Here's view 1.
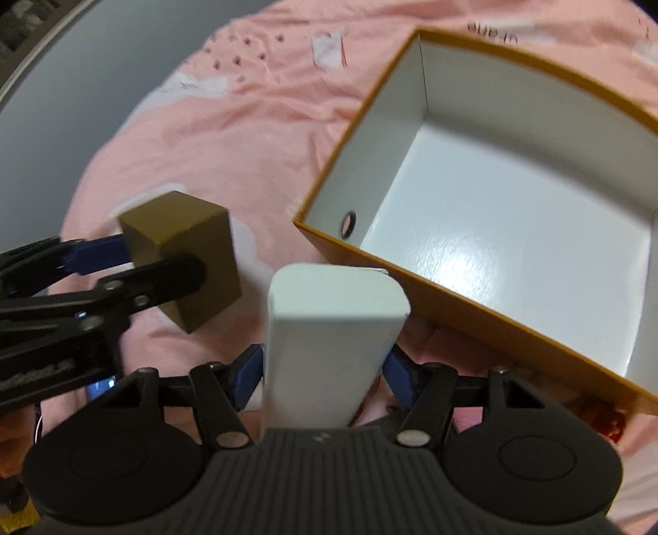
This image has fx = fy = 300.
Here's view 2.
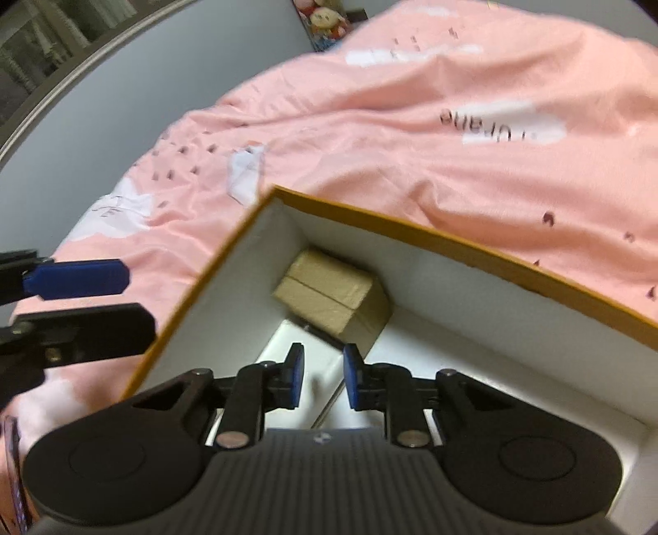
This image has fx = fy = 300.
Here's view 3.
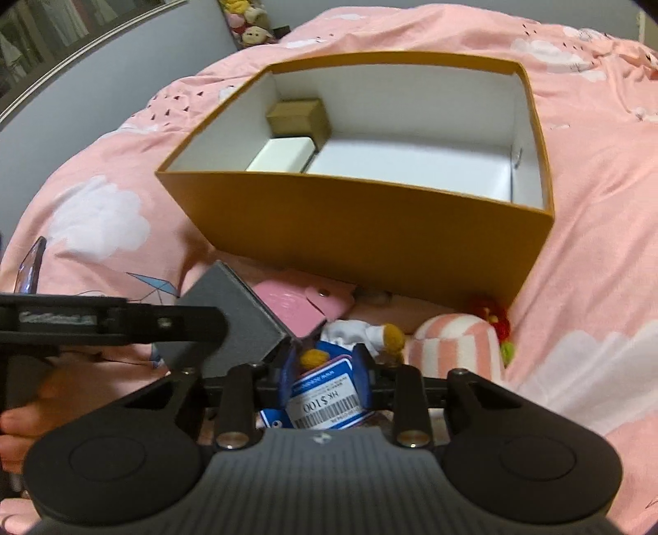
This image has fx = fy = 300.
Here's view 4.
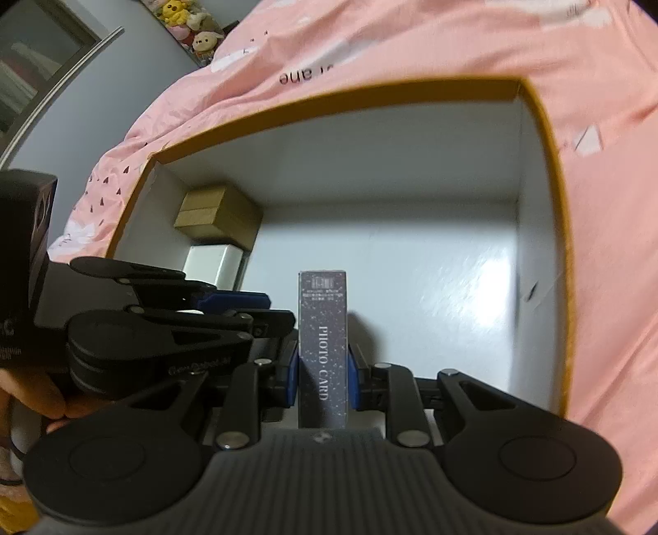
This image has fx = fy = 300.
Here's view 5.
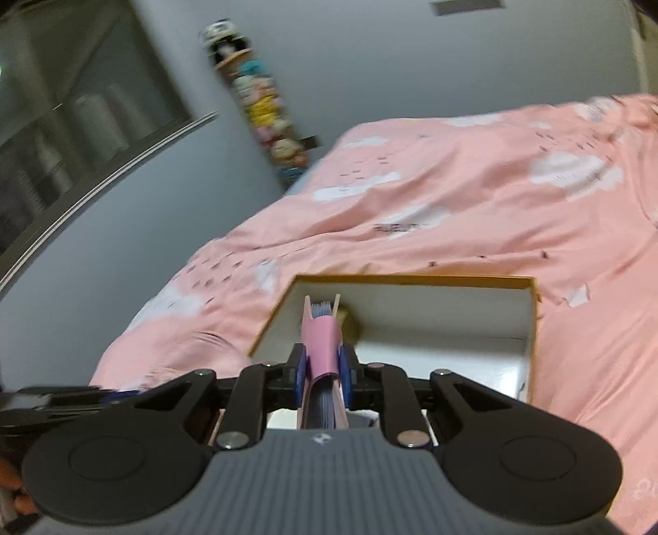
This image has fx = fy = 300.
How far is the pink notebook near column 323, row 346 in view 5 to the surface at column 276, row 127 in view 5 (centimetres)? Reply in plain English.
Straight-line distance, the pink notebook near column 323, row 346 in view 5 to the surface at column 276, row 127 in view 5: 209.5 cm.
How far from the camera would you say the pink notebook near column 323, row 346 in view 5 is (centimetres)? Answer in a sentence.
Relative to the camera, the pink notebook near column 323, row 346 in view 5 sits at a depth of 14.0 cm.
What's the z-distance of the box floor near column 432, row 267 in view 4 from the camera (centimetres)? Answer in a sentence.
The depth at the box floor near column 432, row 267 in view 4 is 20.9 cm.
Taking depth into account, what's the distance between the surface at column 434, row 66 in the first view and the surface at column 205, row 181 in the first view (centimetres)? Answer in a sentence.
The straight-line distance between the surface at column 434, row 66 in the first view and the surface at column 205, row 181 in the first view is 26.3 cm.
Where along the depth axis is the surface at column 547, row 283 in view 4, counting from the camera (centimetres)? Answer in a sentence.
From where the picture was taken, the surface at column 547, row 283 in view 4 is about 9.8 cm away.
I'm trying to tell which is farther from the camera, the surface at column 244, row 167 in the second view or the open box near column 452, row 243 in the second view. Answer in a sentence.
Given the surface at column 244, row 167 in the second view and the open box near column 452, row 243 in the second view, the farther one from the lens is the surface at column 244, row 167 in the second view.
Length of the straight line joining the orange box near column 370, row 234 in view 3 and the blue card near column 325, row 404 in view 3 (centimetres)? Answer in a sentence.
The straight-line distance between the orange box near column 370, row 234 in view 3 and the blue card near column 325, row 404 in view 3 is 10.4 cm.
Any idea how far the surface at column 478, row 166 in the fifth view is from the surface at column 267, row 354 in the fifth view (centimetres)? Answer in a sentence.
The straight-line distance between the surface at column 478, row 166 in the fifth view and the surface at column 267, row 354 in the fifth view is 50.6 cm.
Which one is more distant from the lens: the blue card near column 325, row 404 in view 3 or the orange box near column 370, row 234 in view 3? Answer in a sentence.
Of the pair the blue card near column 325, row 404 in view 3 and the orange box near column 370, row 234 in view 3, the one farther out is the orange box.
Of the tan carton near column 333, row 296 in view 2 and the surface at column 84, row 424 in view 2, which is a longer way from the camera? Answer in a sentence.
Between the tan carton near column 333, row 296 in view 2 and the surface at column 84, row 424 in view 2, the object deeper in the scene is the tan carton near column 333, row 296 in view 2.
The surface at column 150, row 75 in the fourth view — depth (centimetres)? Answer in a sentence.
The surface at column 150, row 75 in the fourth view lies at roughly 128.9 cm from the camera.
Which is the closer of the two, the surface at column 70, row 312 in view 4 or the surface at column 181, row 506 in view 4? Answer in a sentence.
From the camera's viewpoint, the closer of the surface at column 70, row 312 in view 4 and the surface at column 181, row 506 in view 4 is the surface at column 181, row 506 in view 4.
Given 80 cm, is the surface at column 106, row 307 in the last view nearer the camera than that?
no
